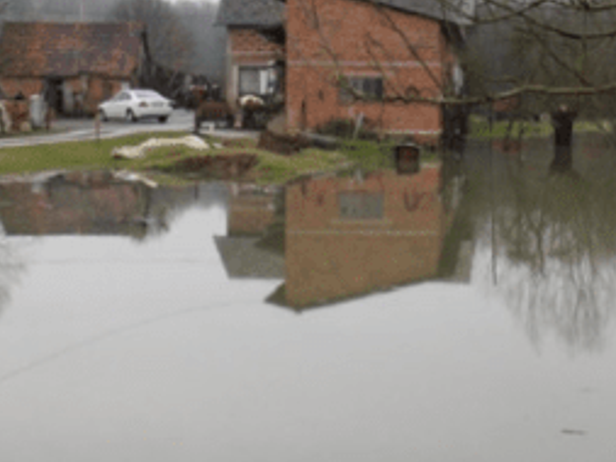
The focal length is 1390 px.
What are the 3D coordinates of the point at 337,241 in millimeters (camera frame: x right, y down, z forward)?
(387, 145, 18277)

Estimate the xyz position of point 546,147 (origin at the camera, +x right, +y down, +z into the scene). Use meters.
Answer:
(8.26, -2.91, 47.80)

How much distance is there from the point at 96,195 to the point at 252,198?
9.35 feet

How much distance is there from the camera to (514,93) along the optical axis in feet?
17.1

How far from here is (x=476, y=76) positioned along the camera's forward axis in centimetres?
534

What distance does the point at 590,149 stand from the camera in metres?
46.4

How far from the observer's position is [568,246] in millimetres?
17366

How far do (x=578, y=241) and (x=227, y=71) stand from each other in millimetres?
44579

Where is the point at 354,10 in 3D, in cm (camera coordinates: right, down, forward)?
(139, -661, 4169)

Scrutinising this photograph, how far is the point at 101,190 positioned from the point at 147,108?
103 ft

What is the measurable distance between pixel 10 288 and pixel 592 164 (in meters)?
25.2

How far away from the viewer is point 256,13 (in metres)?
60.5

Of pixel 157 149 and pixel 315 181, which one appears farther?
pixel 157 149

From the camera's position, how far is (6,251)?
16.7 m

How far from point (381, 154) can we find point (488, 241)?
65.7 ft

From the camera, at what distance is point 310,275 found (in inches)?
591

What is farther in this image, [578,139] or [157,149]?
[578,139]

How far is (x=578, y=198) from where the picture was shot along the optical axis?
25.1 metres

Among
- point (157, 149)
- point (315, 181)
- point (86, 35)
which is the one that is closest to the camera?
point (315, 181)

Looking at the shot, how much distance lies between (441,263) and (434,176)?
15.5 metres

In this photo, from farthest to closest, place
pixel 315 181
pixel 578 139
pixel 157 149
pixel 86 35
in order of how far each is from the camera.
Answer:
pixel 86 35
pixel 578 139
pixel 157 149
pixel 315 181

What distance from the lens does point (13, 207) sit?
74.1 ft
